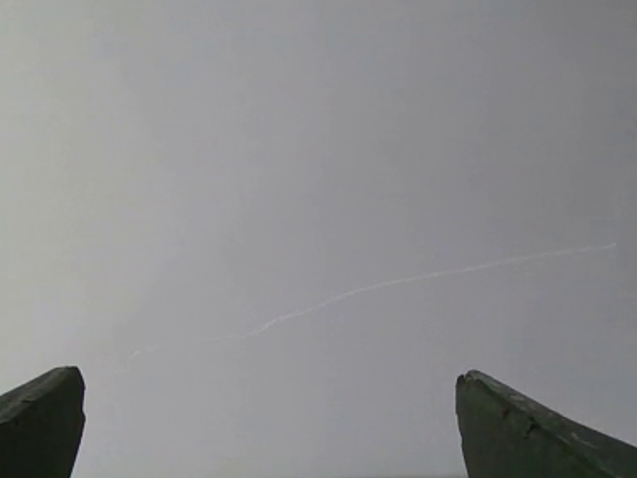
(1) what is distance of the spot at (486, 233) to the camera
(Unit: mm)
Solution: 452
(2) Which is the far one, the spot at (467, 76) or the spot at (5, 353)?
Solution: spot at (5, 353)
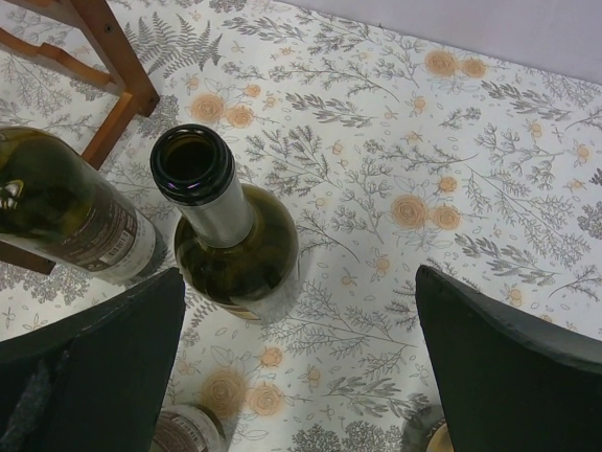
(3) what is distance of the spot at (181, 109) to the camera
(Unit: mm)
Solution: 484
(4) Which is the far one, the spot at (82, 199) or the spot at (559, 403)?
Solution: spot at (82, 199)
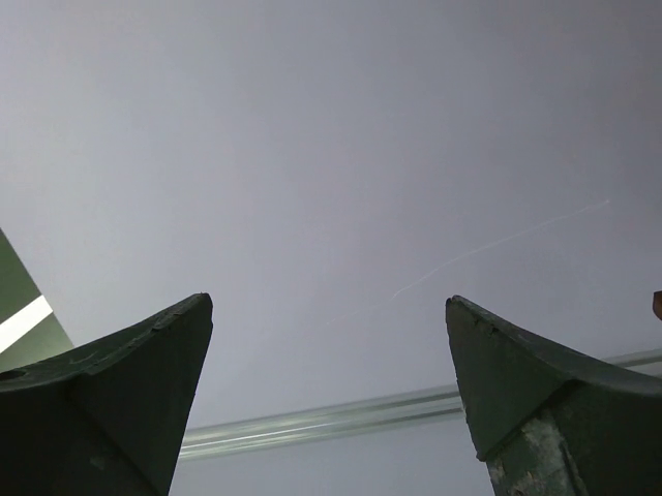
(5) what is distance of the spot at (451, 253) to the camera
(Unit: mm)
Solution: 458
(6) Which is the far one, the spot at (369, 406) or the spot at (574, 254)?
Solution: spot at (369, 406)
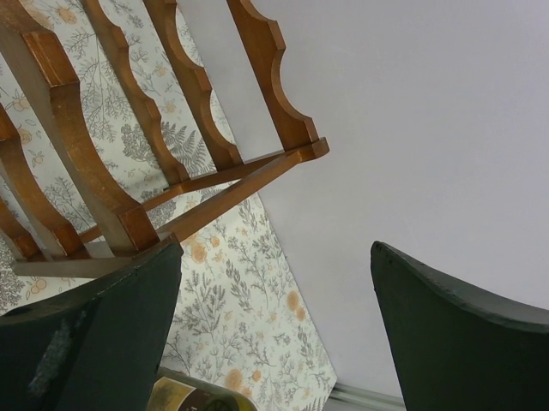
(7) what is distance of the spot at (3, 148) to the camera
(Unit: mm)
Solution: 236
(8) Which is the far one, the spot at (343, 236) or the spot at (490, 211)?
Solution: spot at (343, 236)
